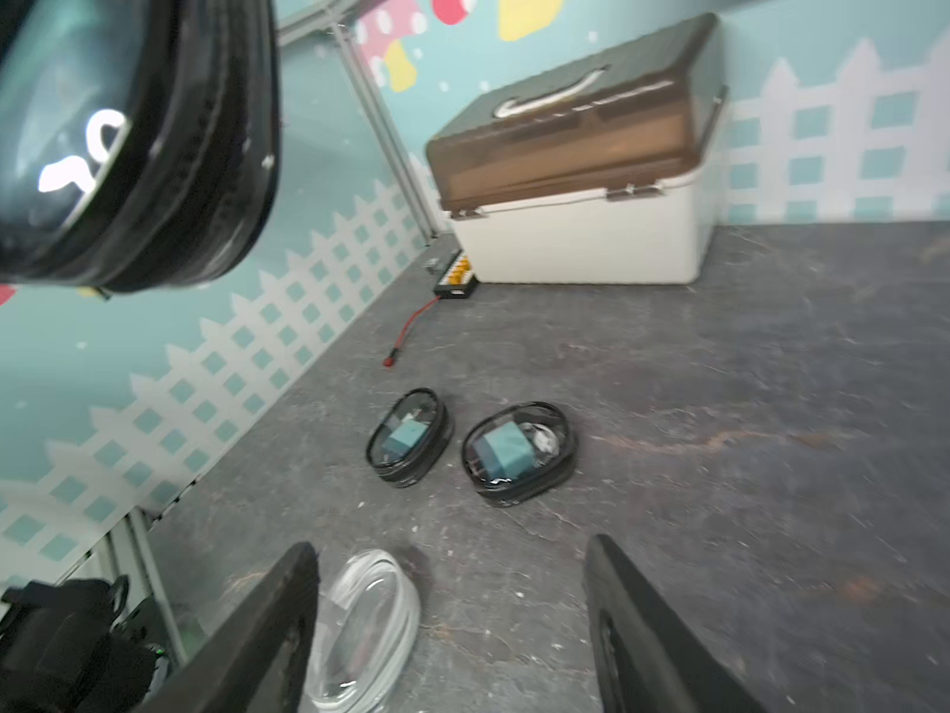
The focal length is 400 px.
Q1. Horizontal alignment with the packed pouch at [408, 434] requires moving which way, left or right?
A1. left

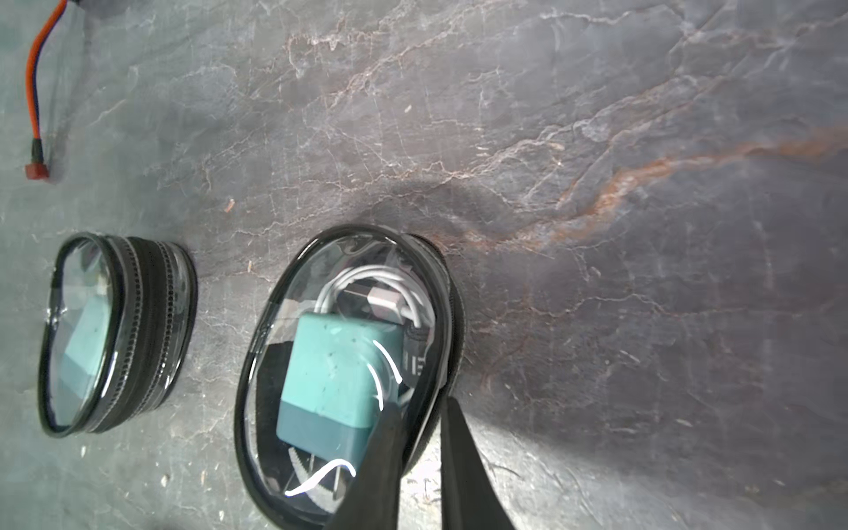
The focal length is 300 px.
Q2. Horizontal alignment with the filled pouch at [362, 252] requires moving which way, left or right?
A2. left

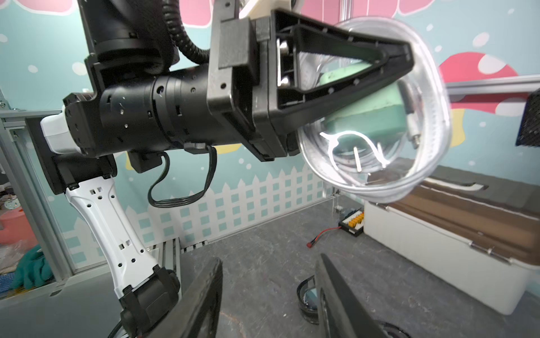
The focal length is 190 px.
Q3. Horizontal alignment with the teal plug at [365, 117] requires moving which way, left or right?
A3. right

